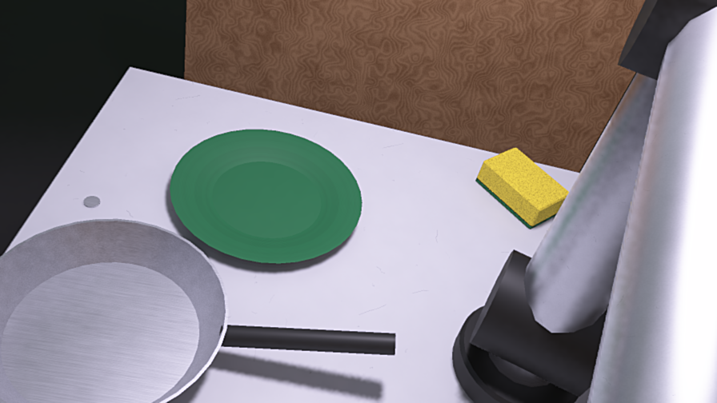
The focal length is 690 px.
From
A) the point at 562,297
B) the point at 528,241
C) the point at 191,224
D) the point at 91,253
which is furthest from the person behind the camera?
the point at 528,241

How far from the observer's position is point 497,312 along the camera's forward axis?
0.658 m

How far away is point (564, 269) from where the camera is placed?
60.5cm

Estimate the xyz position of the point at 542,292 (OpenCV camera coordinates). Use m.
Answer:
(0.170, 0.084, 0.634)

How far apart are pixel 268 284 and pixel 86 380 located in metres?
0.216

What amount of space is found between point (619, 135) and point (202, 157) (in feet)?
1.769

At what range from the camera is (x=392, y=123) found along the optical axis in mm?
1432

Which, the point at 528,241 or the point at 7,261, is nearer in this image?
the point at 7,261

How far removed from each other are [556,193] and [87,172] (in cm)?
61.1

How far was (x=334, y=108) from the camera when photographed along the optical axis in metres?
1.423

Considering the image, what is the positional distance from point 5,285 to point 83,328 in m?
0.087

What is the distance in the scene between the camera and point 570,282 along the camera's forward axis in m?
0.607

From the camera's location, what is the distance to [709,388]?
0.253 metres

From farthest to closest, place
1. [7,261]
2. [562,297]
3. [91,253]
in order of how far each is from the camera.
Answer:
[91,253] → [7,261] → [562,297]

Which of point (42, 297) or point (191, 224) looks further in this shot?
point (191, 224)

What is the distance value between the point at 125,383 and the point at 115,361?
0.089 feet

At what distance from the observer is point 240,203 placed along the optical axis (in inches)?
33.72

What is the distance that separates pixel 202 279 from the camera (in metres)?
0.732

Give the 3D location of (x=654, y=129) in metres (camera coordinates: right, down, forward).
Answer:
(0.167, -0.041, 0.387)

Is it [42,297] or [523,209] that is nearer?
[42,297]

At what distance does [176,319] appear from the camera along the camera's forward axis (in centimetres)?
71.9

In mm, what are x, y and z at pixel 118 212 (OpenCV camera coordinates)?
(-284, 13, 812)

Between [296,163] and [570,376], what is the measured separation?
45.0cm
